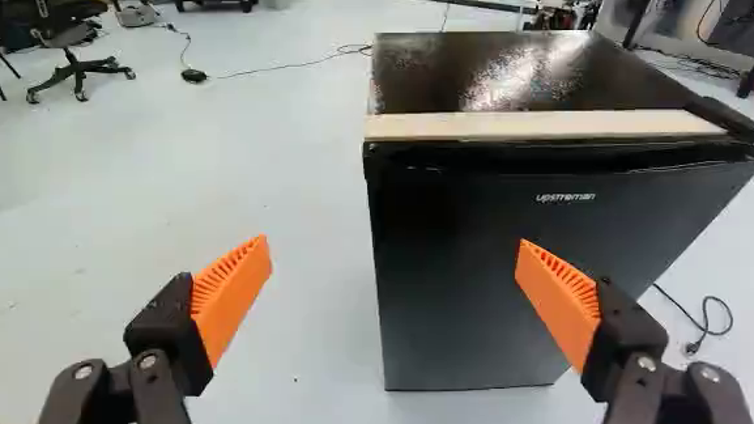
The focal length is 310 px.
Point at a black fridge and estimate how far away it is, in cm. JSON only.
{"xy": [528, 66], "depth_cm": 52.1}
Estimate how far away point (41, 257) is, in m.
1.15
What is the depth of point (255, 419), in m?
0.79
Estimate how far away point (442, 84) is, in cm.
47.0
